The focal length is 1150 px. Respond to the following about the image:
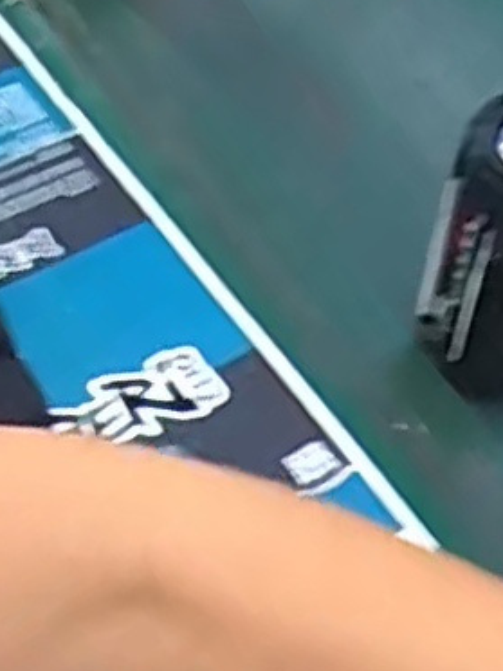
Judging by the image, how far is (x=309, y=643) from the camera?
0.989 ft

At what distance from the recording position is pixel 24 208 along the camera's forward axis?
56.9cm

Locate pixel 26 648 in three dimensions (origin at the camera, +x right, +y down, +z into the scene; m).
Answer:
(-0.054, 0.076, 0.274)

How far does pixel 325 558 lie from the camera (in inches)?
11.87

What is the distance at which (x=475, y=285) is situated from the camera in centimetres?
48.2

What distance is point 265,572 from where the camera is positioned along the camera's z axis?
0.296 meters

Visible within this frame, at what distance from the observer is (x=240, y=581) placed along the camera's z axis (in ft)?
0.965

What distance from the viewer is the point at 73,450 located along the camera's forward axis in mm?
295

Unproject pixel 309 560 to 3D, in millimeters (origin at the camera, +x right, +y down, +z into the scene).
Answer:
(15, 59, 300)

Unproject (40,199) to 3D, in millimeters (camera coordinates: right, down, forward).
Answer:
(-105, -68, 573)

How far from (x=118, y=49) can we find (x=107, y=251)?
0.166 meters

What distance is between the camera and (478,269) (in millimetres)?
474

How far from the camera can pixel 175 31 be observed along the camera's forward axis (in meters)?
0.707
